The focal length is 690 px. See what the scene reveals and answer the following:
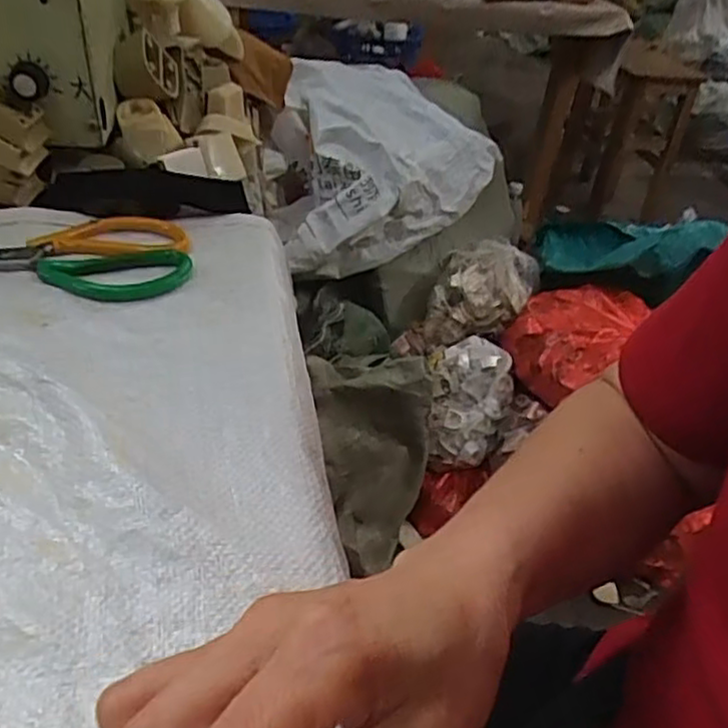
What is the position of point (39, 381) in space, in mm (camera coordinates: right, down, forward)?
(-174, 9, 367)

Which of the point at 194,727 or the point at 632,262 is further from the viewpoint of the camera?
the point at 632,262

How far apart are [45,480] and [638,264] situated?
1.20 m

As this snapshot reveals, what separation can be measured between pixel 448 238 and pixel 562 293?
246 mm

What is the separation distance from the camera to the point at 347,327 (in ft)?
4.15

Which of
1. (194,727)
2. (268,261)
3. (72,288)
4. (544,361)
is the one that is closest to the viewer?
(194,727)

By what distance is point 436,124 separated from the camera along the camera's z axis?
1344 mm

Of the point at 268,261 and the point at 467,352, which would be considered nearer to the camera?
the point at 268,261

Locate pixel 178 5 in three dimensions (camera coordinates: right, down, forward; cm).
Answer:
(-17.9, -34.6, 66.9)

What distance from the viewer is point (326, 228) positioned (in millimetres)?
1239

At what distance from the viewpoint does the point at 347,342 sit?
1277 millimetres

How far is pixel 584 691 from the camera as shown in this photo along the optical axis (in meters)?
0.36

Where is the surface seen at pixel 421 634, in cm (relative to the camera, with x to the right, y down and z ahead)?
(1.5, 7.2, 18.0)

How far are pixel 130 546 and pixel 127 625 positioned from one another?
1.47 inches

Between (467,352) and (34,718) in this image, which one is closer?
(34,718)

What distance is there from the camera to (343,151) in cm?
125.7

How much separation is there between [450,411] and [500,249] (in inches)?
14.94

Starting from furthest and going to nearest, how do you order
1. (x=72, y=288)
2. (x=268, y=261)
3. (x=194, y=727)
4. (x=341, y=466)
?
(x=341, y=466) → (x=268, y=261) → (x=72, y=288) → (x=194, y=727)

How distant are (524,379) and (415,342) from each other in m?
0.22

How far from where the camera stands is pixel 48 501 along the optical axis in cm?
32.1

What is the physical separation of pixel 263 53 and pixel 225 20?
6.5cm

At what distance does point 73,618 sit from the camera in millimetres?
275

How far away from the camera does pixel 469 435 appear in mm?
1169
